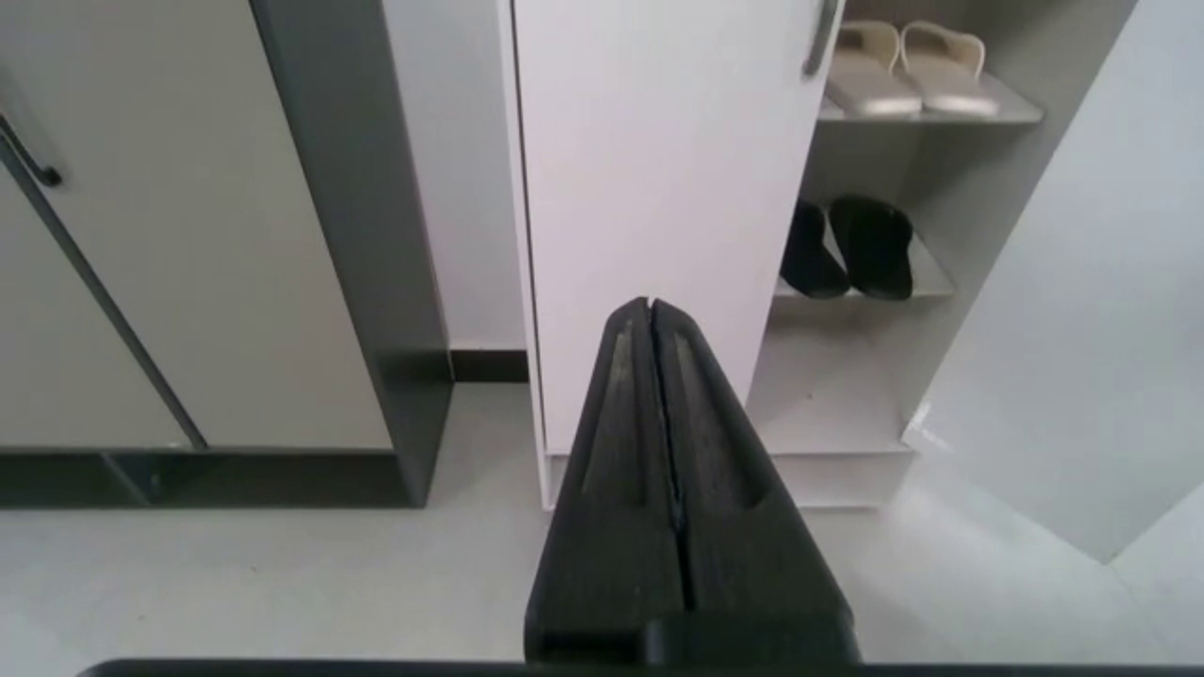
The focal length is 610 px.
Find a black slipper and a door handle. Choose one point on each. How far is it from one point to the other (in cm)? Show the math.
Black slipper: at (871, 226), depth ~ 77.8 cm
Door handle: at (47, 175), depth ~ 53.5 cm
Offset in the image plane ~ 83.7 cm
Depth offset = 77.8 - 53.5 = 24.3 cm
Straight-line distance = sqrt(offset in the image plane**2 + depth offset**2) = sqrt(83.7**2 + 24.3**2) = 87.2 cm
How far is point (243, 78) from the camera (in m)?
0.489
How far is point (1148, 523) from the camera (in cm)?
63.3
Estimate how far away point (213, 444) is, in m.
0.788
